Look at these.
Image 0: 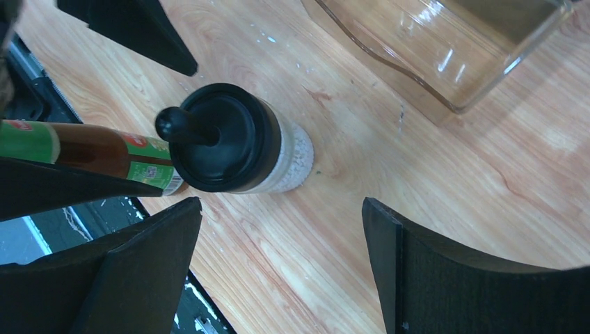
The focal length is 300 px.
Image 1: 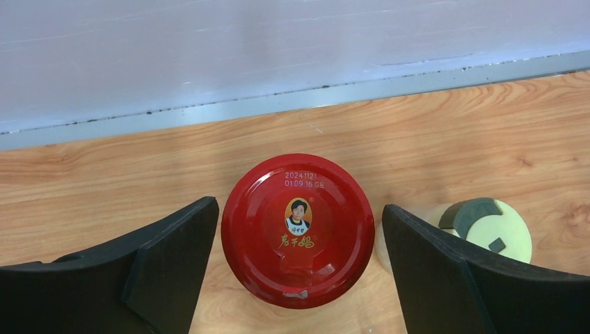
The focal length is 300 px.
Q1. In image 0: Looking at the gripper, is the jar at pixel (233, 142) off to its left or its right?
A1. left

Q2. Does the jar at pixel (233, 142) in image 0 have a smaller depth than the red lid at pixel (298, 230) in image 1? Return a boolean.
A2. False

